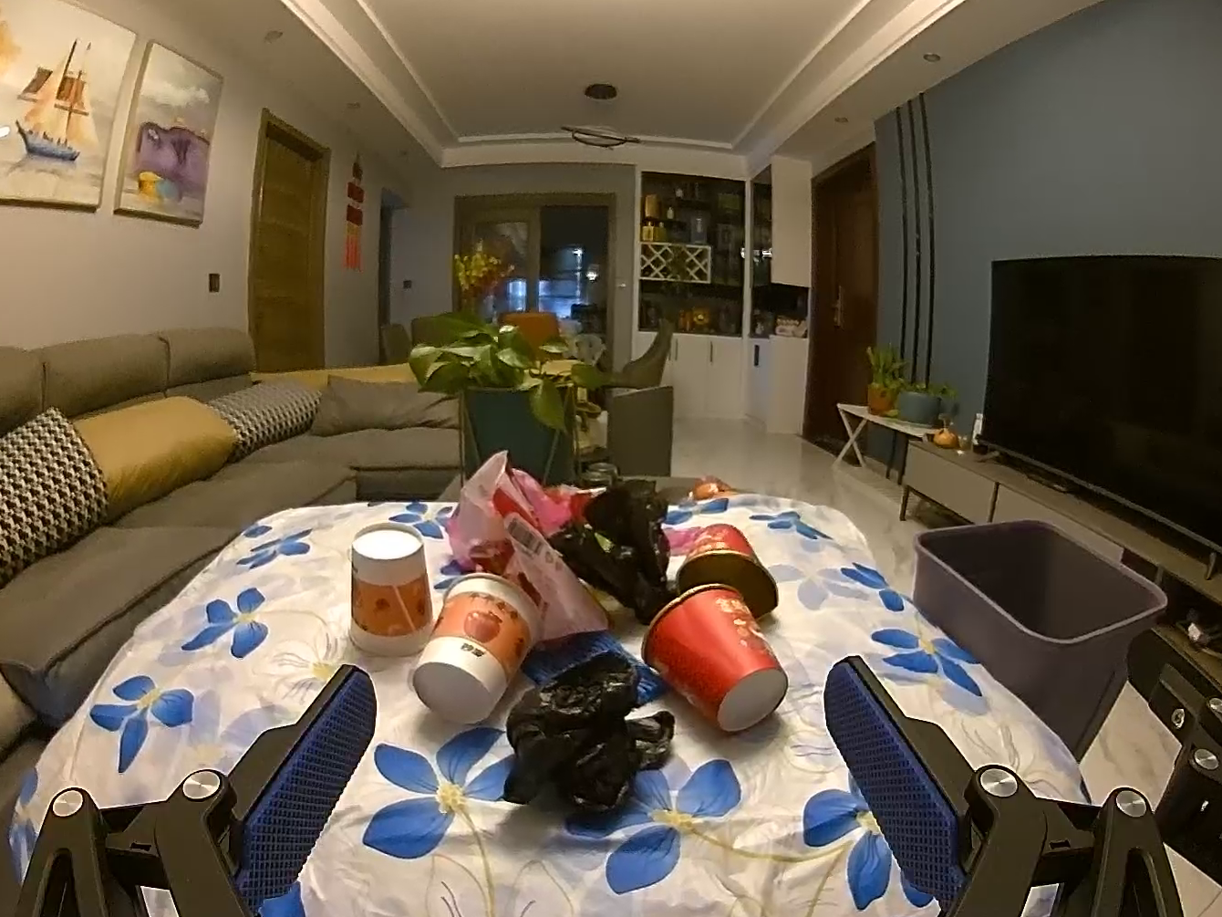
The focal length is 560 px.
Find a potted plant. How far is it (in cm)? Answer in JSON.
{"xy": [888, 369], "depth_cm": 277.1}
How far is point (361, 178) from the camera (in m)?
3.468
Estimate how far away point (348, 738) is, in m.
0.094
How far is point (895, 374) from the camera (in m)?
2.735
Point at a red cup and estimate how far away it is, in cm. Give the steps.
Position in the image: (706, 644)
Edges: (673, 686), (761, 633)
Size in the image = sqrt((761 - 673)**2 + (686 - 633)**2) = 103 px
Actual size ~ 6.5 cm
Depth = focal length * actual size / size in the image = 560 * 6.5 / 103 = 35.3 cm
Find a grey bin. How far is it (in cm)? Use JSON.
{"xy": [1051, 616], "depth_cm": 49.2}
